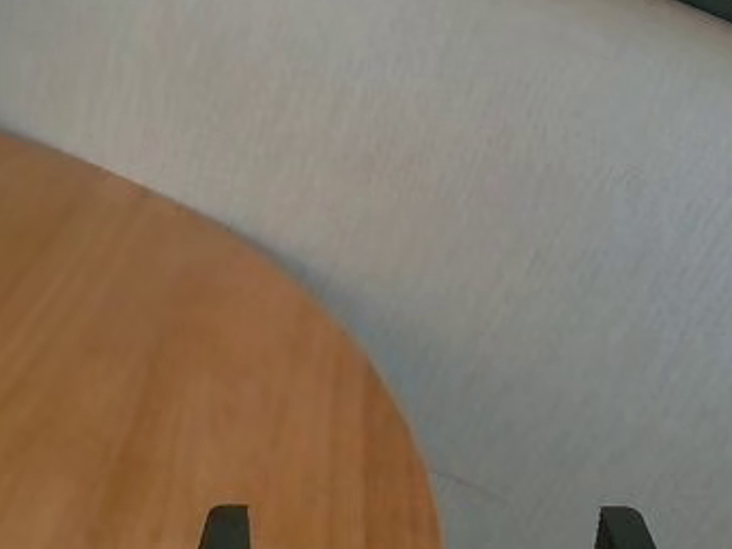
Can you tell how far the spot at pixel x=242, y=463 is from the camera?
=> That's 379 millimeters.
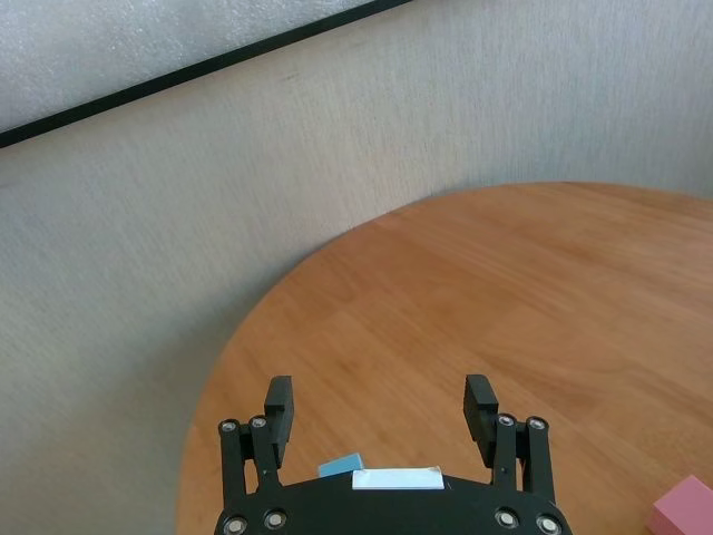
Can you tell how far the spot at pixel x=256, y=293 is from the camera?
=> That's 584 millimeters.
